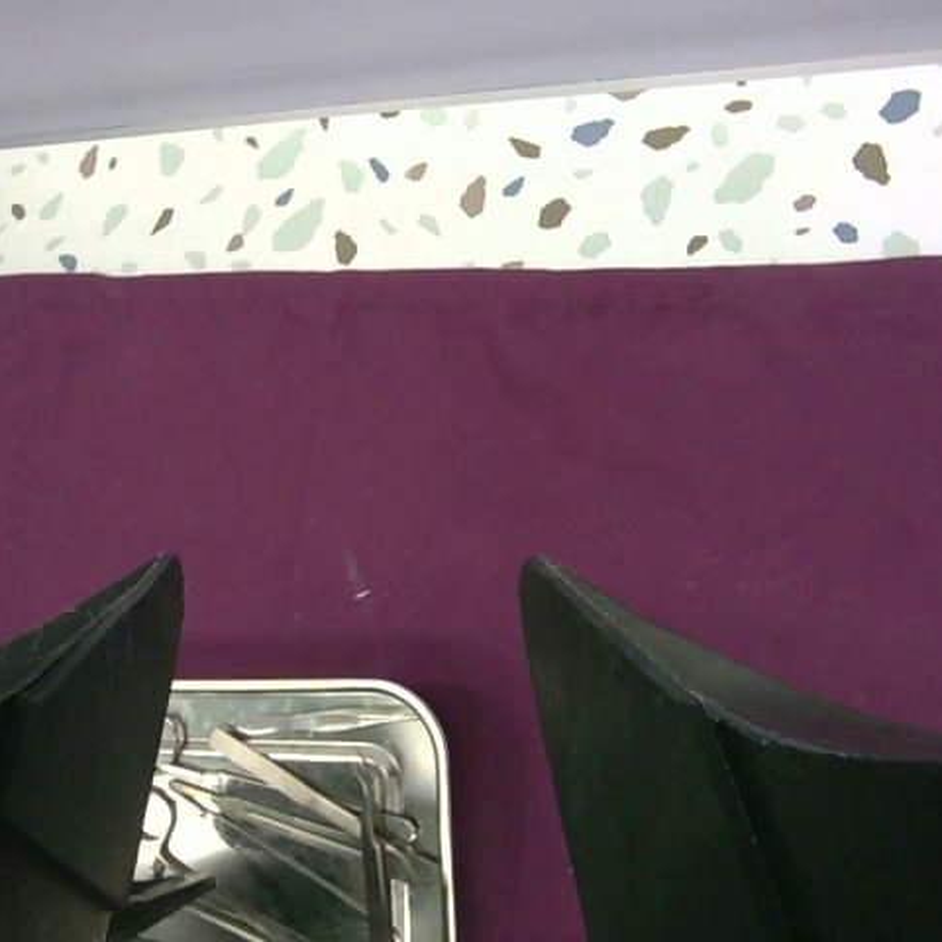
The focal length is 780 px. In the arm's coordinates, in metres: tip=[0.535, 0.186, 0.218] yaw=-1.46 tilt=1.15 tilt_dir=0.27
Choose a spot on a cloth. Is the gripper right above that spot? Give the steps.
Cloth: pixel (731, 442)
Going straight down, the gripper lands at: (514, 628)
Gap right in the picture: about 0.091 m
Gap up in the picture: about 0.071 m
Picture right, in the arm's axes = (cos(yaw), sin(yaw)) = (cos(-1.46), sin(-1.46)) = (0.111, -0.994)
Picture up, in the arm's axes = (-sin(yaw), cos(yaw)) = (0.994, 0.111)
Move = gap right * picture right + gap up * picture up = 0.091 * (0.111, -0.994) + 0.071 * (0.994, 0.111) = (0.081, -0.083) m
Target = tip + move = (0.535, 0.186) + (0.081, -0.083) = (0.616, 0.103) m
Distance to move = sqrt(0.081^2 + (-0.083)^2) = 0.116 m
Lined up (within 0.02 m)? 0.116 >= 0.02, so no
